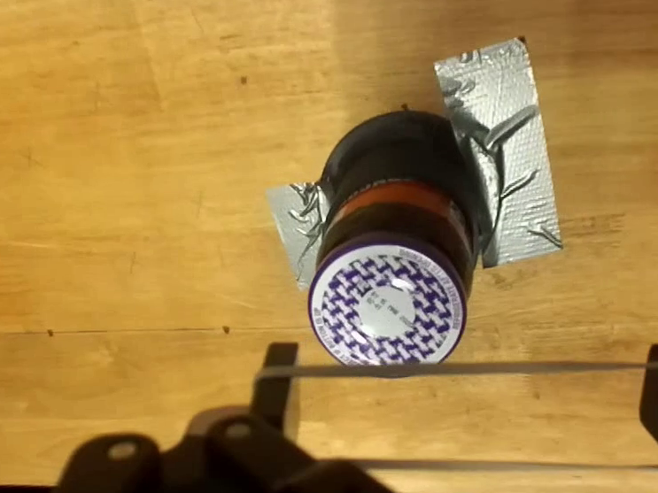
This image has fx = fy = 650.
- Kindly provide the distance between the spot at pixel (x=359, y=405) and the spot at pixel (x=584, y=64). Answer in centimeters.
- About 26 cm.
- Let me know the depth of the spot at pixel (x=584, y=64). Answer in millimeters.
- Somewhere near 340 mm.
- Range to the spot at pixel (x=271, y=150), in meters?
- 0.39 m from the camera.
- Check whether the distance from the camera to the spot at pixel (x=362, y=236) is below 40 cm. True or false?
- True.
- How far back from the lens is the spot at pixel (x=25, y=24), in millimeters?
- Estimated at 385 mm.
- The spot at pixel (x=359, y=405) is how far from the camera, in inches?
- Approximately 18 in.
